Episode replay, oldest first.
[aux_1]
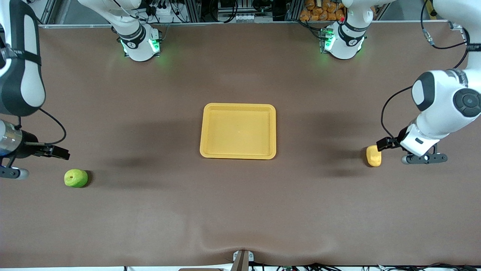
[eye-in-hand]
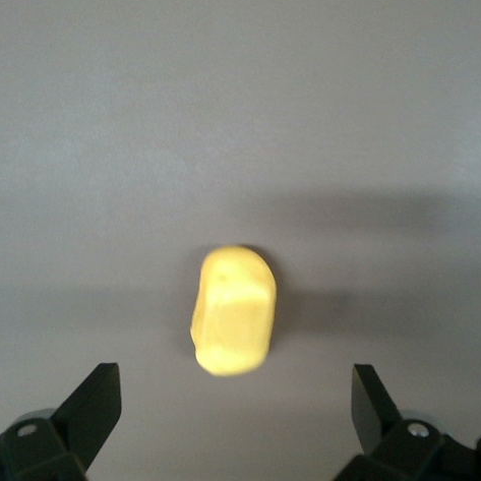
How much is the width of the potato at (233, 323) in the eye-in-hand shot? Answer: Looks like 5.4 centimetres.
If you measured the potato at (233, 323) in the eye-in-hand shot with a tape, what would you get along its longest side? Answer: It comes to about 8.8 centimetres.
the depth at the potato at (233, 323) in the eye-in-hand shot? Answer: Close to 25.8 centimetres.
